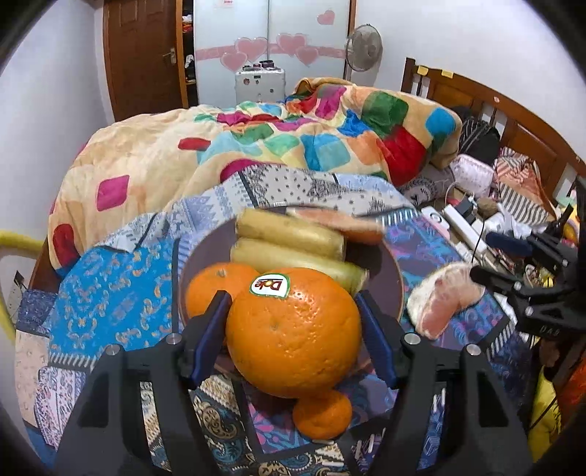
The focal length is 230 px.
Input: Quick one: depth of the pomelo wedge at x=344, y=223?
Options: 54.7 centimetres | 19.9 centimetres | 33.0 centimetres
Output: 19.9 centimetres
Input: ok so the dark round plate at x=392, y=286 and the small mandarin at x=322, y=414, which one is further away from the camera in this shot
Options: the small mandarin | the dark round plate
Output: the dark round plate
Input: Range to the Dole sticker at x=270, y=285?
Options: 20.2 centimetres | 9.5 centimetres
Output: 9.5 centimetres
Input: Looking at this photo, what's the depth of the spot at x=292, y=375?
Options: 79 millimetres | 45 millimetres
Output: 79 millimetres
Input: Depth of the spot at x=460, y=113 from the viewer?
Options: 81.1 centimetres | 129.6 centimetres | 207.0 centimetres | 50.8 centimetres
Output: 81.1 centimetres
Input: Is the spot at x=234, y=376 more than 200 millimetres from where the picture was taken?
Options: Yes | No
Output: No
